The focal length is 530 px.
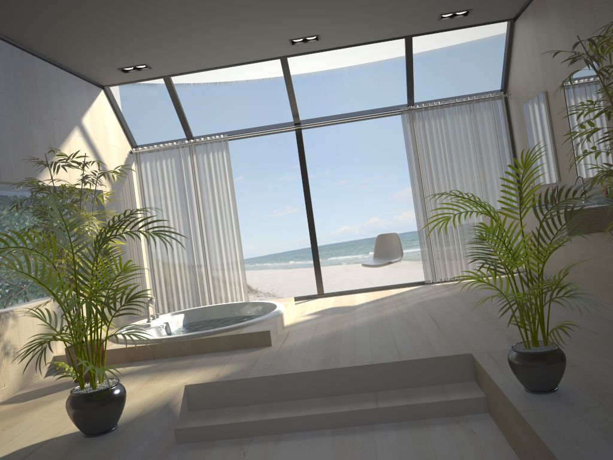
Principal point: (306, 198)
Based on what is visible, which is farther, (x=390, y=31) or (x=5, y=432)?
(x=390, y=31)

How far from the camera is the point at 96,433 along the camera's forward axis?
2721 millimetres

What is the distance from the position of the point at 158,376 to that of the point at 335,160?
1331 cm

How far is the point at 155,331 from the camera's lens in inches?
200

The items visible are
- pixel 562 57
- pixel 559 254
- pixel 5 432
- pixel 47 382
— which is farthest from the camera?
pixel 559 254

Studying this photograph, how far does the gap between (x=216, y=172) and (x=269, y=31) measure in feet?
6.63

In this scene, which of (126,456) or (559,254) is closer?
(126,456)

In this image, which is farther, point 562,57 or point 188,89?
point 188,89

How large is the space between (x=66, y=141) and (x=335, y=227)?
12107 mm

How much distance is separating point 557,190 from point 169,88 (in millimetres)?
4246

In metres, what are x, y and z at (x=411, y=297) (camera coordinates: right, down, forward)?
(1.09, 1.04, 5.50)

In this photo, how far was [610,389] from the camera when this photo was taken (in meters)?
2.42

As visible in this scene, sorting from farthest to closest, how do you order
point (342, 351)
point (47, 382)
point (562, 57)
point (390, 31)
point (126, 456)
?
point (390, 31) → point (562, 57) → point (47, 382) → point (342, 351) → point (126, 456)

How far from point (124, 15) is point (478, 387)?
12.2ft

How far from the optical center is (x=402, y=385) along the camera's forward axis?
331cm

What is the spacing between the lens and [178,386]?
11.3ft

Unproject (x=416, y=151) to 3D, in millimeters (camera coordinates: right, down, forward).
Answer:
(1282, -541, 6185)

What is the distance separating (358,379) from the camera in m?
3.33

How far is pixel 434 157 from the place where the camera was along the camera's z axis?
20.2 feet

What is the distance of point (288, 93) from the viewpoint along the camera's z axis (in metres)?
6.14

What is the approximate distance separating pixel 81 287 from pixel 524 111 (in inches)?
186

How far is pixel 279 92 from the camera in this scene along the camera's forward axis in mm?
16774

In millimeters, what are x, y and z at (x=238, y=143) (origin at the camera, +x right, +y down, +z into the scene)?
(-2115, -1703, 16497)
